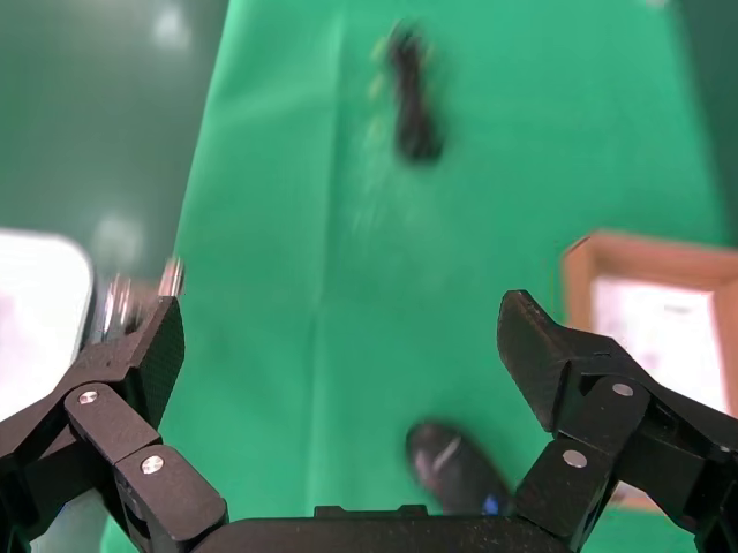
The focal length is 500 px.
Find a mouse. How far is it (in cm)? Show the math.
Location: (454, 467)
Opposite edges: (430, 494), (482, 450)
Apparent size = sqrt((482 - 430)^2 + (494 - 450)^2) = 68 px
Real size: about 5.8 cm
Distance = focal length * real size / apparent size = 500 * 5.8 / 68 = 42.6 cm
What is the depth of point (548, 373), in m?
0.120
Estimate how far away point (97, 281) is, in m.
0.475
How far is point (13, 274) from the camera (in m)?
0.468
